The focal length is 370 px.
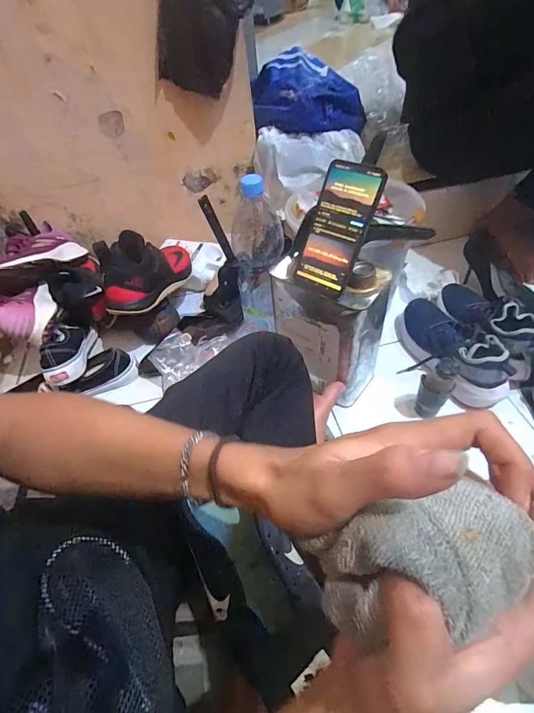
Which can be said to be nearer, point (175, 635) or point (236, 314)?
point (175, 635)

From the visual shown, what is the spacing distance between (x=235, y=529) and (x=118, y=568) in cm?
11.7

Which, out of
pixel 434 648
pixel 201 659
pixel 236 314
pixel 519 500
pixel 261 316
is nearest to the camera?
pixel 434 648

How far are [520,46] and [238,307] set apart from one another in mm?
725

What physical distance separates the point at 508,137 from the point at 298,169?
1.595ft

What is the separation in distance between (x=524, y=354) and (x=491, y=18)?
616 millimetres

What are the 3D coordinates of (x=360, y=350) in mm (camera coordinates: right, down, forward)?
(143, -9, 566)

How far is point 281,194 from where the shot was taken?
78.9 centimetres

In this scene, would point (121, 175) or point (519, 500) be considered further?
point (121, 175)

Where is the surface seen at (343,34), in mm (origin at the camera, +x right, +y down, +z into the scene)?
(385, -1620, 1855)

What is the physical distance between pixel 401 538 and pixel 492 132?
100.4 centimetres

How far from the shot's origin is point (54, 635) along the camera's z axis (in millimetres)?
280

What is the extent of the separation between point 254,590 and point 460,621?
11.02 inches

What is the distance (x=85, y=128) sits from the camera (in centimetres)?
74.6

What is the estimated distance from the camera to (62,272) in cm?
74.2

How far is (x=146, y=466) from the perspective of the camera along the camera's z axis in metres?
0.26

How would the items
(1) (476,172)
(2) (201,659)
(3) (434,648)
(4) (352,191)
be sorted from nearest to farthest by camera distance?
(3) (434,648)
(2) (201,659)
(4) (352,191)
(1) (476,172)

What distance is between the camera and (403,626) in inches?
5.50

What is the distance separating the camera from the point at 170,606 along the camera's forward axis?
1.431ft

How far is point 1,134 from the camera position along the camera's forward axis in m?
0.71

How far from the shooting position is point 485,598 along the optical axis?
0.15 meters

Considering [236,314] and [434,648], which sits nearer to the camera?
[434,648]

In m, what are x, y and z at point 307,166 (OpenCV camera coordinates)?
(0.083, -0.393, 0.761)
